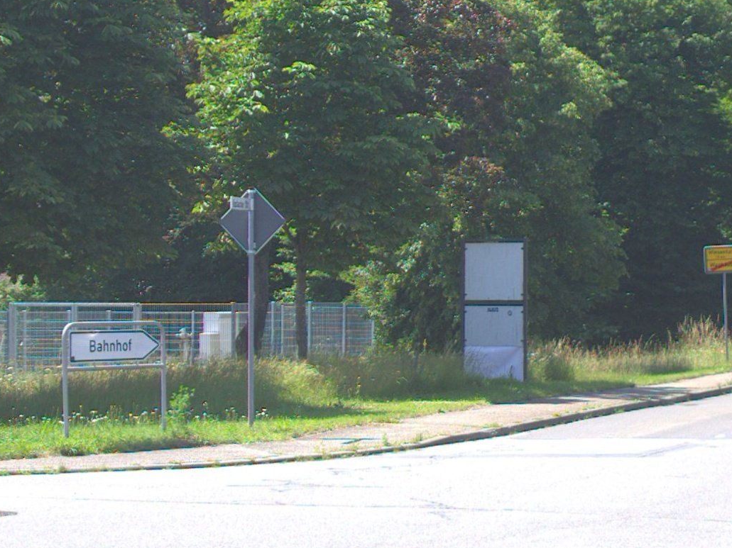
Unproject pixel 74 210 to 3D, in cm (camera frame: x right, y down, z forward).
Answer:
(-392, -85, 3286)

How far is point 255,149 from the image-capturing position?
3866 centimetres

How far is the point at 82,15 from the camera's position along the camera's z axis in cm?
3628

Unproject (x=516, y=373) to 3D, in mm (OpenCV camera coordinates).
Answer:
(2566, 1686, 41443)

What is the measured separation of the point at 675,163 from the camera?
79.5 meters

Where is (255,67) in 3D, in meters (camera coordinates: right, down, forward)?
(-1.73, -3.22, 38.24)

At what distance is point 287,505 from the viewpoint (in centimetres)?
1822

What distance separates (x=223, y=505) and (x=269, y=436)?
365 inches

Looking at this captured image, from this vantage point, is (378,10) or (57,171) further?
(378,10)

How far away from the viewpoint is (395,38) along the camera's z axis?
129 ft

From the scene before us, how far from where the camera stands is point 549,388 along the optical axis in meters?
38.5

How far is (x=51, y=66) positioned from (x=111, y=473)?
39.9 ft

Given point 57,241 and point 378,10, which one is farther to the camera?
point 378,10

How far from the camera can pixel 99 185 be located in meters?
33.8

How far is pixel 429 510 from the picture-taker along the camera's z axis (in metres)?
17.5

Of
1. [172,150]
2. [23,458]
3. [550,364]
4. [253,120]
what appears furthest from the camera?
[550,364]

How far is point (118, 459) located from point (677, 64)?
187 ft

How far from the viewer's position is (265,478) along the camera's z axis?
69.1ft

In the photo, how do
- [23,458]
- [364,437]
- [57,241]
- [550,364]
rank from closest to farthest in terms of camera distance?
1. [23,458]
2. [364,437]
3. [57,241]
4. [550,364]

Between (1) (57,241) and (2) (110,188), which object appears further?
(2) (110,188)

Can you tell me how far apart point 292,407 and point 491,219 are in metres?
15.0

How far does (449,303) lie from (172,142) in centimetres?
2387

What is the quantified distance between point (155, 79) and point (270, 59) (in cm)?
457
